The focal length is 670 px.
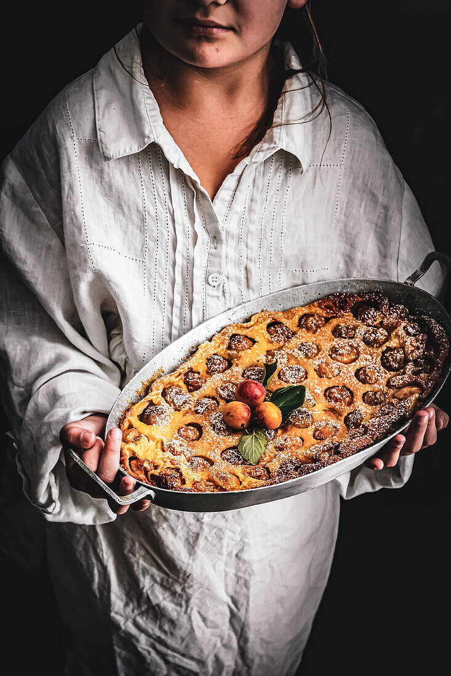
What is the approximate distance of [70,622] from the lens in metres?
1.09

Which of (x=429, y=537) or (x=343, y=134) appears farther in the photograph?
(x=429, y=537)

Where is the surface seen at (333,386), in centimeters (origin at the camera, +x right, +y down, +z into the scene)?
(14, 6, 85)

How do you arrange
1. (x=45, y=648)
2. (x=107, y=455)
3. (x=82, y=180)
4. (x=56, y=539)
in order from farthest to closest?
(x=45, y=648), (x=56, y=539), (x=82, y=180), (x=107, y=455)

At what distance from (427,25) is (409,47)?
0.04 metres

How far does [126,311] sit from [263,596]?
0.47 meters

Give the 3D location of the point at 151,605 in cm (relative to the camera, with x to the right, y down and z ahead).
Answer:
(-11, 40, 100)

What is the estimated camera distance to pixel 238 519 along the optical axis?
968mm

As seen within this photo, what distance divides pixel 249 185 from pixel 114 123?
0.20 meters

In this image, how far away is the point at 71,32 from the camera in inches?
36.3

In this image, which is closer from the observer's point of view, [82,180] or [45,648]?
[82,180]

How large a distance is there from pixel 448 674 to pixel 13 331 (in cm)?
90

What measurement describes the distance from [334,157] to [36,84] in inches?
17.0

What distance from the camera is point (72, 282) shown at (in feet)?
3.00

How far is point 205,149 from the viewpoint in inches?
36.1

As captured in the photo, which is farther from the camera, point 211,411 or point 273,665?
point 273,665

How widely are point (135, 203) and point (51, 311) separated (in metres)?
0.19

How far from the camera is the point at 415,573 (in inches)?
45.1

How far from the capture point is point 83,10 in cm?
91

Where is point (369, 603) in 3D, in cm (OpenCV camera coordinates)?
(25, 47, 119)

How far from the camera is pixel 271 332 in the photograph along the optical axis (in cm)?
89

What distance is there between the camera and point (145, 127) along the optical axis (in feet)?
2.86

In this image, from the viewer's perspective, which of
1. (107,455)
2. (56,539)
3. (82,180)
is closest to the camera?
(107,455)
